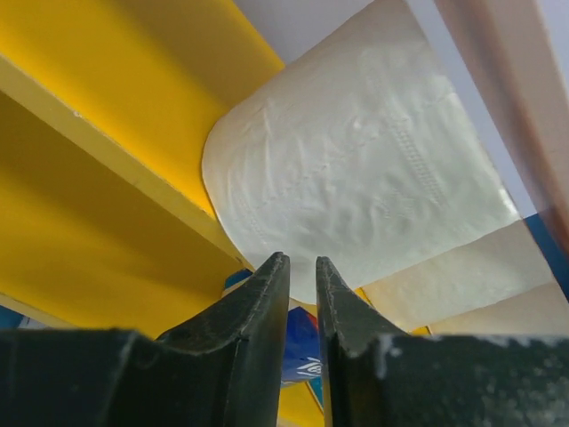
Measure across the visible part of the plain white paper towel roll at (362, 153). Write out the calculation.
Actual size ≈ 10.0 cm
Edges: (223, 226), (459, 103)
Size in the image = √((459 - 223)² + (226 - 103)²) = 266 px
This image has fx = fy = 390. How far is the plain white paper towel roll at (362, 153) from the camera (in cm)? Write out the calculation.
Depth = focal length × actual size / size in the image = 390 × 10.0 / 266 = 14.7 cm
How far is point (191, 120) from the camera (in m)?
0.174
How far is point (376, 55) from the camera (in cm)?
13.1
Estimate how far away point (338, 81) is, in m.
0.138
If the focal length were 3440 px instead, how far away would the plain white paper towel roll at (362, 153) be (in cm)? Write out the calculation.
Depth = focal length × actual size / size in the image = 3440 × 10.0 / 266 = 129.3 cm
